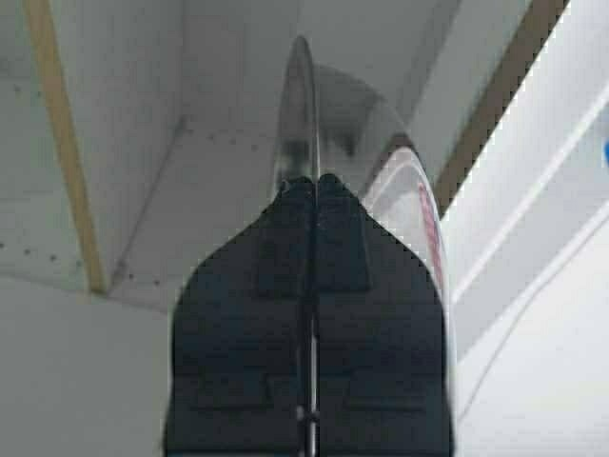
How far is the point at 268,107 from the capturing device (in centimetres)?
77.5

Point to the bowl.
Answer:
(303, 104)
